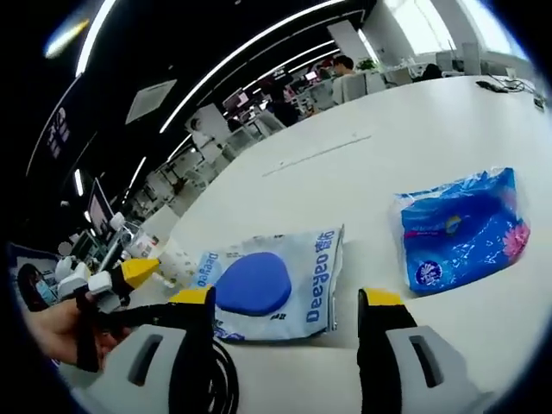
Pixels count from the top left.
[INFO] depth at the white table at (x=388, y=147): 0.266 meters
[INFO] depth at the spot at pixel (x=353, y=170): 0.272 meters
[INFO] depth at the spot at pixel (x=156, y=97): 2.213 meters
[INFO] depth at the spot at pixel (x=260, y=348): 0.128 meters
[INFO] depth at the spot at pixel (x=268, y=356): 0.118 meters
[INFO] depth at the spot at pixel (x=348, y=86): 1.474 meters
